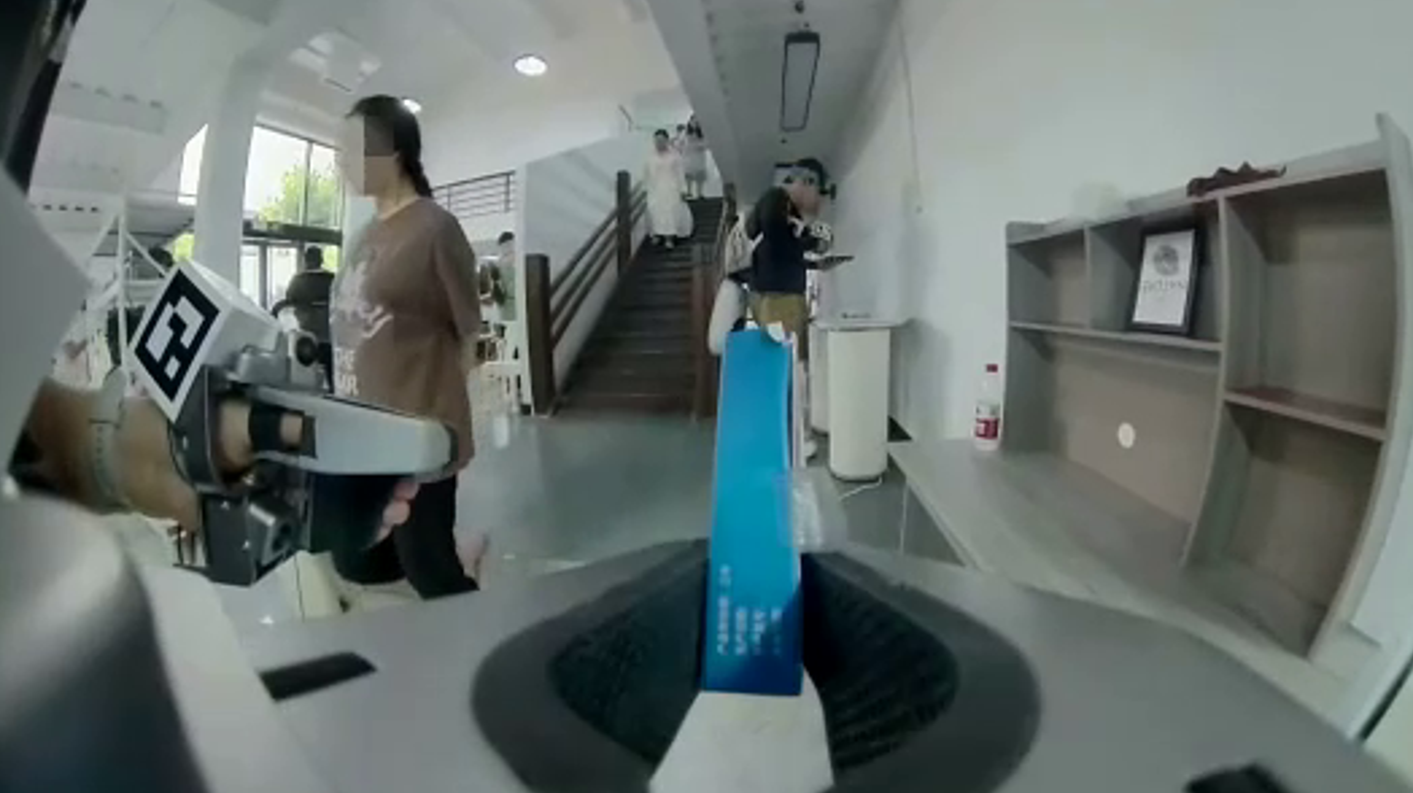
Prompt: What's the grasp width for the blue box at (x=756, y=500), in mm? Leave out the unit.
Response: 20

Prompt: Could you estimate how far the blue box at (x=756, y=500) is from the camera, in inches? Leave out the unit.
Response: 3.9

